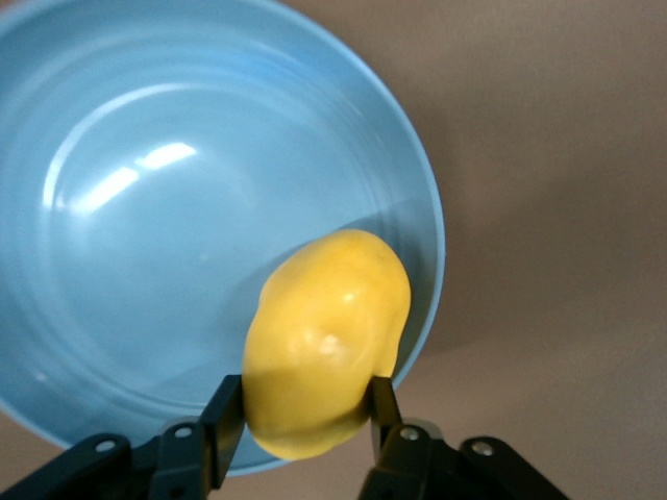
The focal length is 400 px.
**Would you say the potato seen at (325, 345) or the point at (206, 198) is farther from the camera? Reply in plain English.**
The point at (206, 198) lies farther out.

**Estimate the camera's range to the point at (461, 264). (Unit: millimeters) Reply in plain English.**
188mm from the camera.

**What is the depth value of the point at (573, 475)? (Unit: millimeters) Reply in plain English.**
It's about 225mm away.

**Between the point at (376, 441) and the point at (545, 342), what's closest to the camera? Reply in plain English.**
The point at (376, 441) sits closer.

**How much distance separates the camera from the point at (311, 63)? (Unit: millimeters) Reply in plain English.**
That's 146mm.

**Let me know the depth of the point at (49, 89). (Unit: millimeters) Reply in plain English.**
About 149mm from the camera.

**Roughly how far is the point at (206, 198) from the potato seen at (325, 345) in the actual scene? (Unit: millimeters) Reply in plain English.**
Approximately 82mm.

